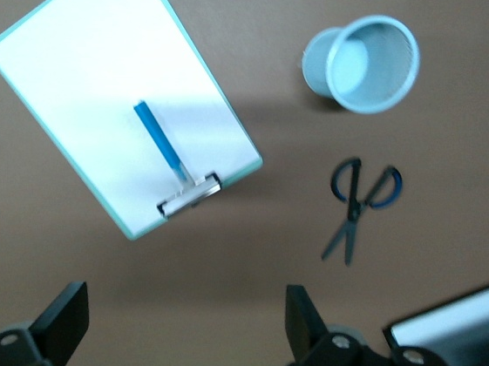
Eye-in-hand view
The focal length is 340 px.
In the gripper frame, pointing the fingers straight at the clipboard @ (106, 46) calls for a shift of 115 mm to the left and 181 mm up.
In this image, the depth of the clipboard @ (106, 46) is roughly 410 mm.
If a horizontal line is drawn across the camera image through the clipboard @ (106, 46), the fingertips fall below it.
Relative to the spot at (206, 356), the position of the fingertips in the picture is higher.
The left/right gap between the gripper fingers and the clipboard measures 115 mm to the left.
